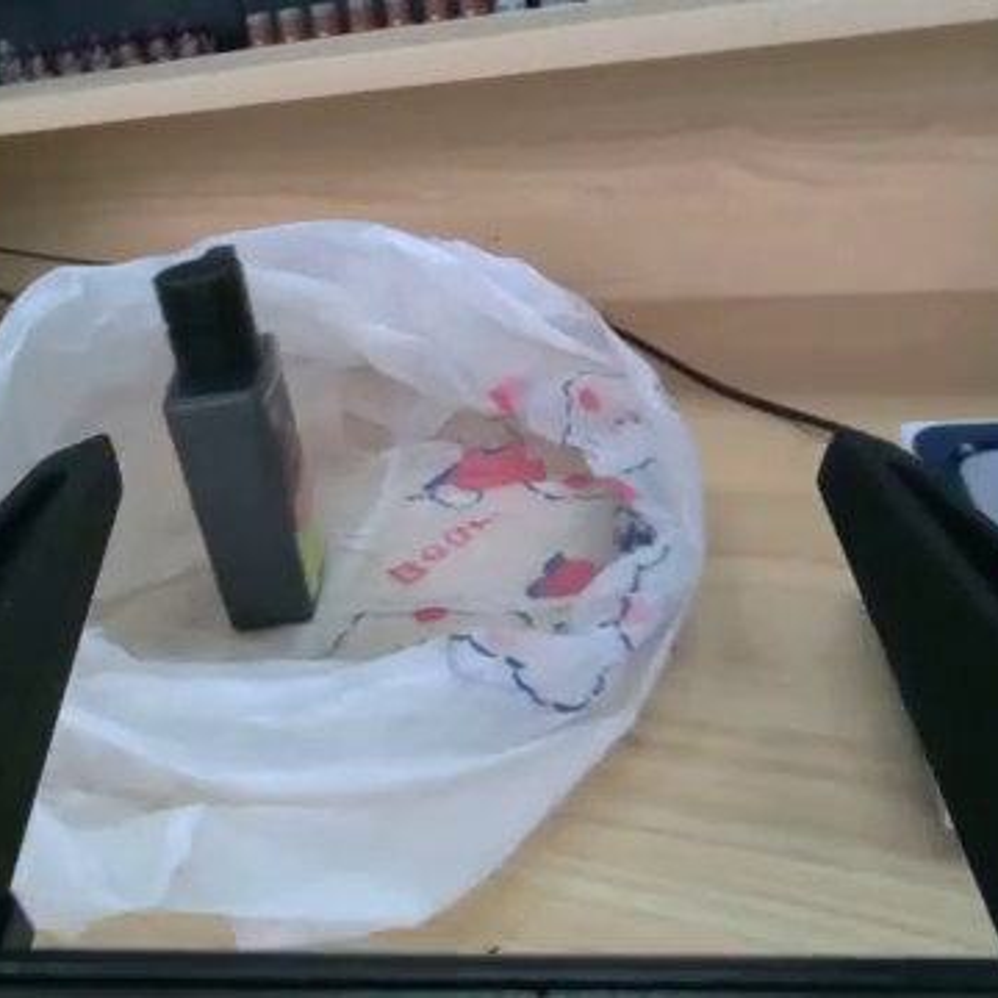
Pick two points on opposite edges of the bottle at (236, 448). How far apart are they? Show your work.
True size ≈ 14.2 cm
Edges: (193, 261), (278, 626)
Size in pixels = √((278 - 193)² + (626 - 261)²) = 375 px
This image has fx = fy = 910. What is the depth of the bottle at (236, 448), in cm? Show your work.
Distance from the camera = focal length × true size / size in pixels = 910 × 14.2 / 375 = 34.5 cm
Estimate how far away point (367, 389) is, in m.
0.46
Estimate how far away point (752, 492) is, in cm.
38.7
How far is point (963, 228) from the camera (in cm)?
51.3
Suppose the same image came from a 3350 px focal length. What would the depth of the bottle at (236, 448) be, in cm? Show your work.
Distance from the camera = focal length × true size / size in pixels = 3350 × 14.2 / 375 = 126.9 cm
